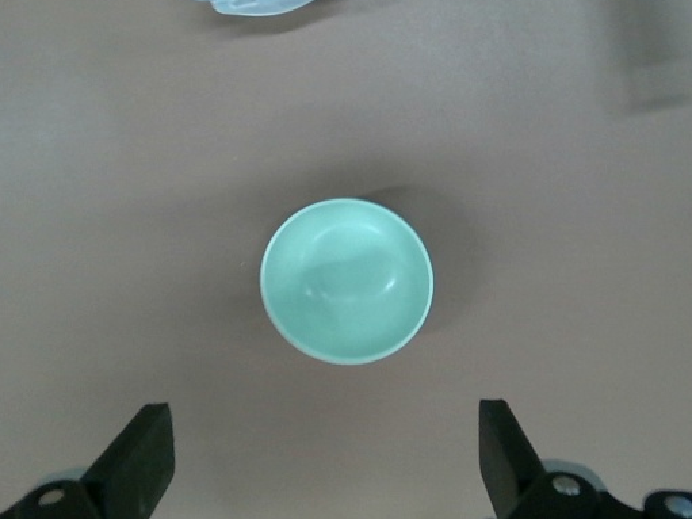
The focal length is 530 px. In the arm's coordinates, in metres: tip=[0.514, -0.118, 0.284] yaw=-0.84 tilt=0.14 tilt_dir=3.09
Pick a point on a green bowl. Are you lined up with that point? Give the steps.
Green bowl: at (347, 281)
Where the gripper would land: (376, 223)
Gap right in the image ≈ -0.026 m
Gap up in the image ≈ -0.053 m
Image right, in the arm's axes = (cos(yaw), sin(yaw)) = (cos(-0.84), sin(-0.84)) = (0.667, -0.745)
Image up, in the arm's axes = (-sin(yaw), cos(yaw)) = (0.745, 0.667)
Move = gap right × image right + gap up × image up = -0.026 × (0.667, -0.745) + (-0.053) × (0.745, 0.667) = (-0.057, -0.016) m
New position = tip + move = (0.514, -0.118) + (-0.057, -0.016) = (0.457, -0.134) m
Distance to move = √((-0.057)² + (-0.016)²) = 0.059 m
Lined up (within 0.02 m)? 0.059 ≥ 0.02, so no
